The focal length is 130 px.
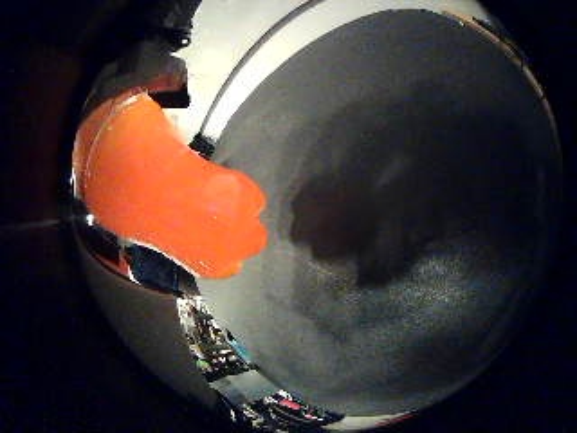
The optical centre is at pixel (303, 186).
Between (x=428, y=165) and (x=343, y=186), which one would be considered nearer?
(x=428, y=165)

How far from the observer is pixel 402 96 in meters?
0.106

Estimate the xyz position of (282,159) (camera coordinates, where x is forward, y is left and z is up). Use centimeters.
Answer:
(18.6, 4.1, 2.9)

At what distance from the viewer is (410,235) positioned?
73 millimetres

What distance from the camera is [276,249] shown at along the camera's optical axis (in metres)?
0.135

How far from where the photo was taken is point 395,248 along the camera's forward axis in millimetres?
75

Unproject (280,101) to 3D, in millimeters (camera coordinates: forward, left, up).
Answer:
(281, 71, 181)

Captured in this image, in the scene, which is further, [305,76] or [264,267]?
[305,76]

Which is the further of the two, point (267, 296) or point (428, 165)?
point (267, 296)

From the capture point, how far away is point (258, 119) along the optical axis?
0.323 m

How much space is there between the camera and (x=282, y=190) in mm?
163

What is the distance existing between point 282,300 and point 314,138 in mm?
186

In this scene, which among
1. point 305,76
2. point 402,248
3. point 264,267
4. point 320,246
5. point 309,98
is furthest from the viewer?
point 305,76

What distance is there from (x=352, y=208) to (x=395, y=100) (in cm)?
11.8

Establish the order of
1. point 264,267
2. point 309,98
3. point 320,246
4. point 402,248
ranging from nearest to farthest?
point 402,248 < point 320,246 < point 264,267 < point 309,98

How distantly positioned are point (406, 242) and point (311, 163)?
0.384 ft

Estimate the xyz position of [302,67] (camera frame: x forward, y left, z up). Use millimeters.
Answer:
(306, 26, 314)

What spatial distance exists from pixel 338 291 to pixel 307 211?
0.075m

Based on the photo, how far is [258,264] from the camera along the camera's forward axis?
0.143 m

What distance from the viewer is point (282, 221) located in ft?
0.475

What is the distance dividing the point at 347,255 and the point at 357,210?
36 millimetres

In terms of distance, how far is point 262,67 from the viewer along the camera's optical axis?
52.7 centimetres

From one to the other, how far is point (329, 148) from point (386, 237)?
10.0 centimetres
